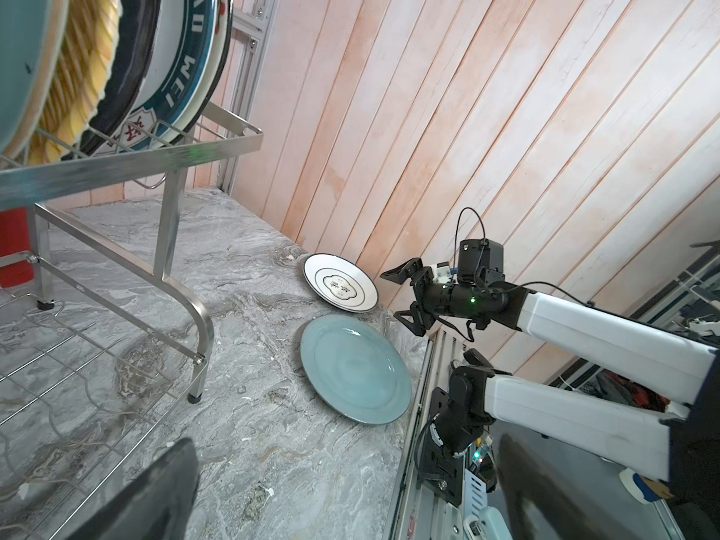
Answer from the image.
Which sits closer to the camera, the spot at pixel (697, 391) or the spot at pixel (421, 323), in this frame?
spot at pixel (697, 391)
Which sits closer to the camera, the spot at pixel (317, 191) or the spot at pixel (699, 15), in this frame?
spot at pixel (699, 15)
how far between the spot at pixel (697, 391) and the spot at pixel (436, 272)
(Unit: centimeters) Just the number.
38.5
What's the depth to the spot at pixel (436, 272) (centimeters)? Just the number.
62.5
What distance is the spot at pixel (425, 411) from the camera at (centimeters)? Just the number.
56.0
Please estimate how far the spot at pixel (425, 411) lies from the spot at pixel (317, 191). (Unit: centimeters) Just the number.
57.0
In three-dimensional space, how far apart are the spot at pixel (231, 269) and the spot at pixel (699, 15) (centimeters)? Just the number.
89.9
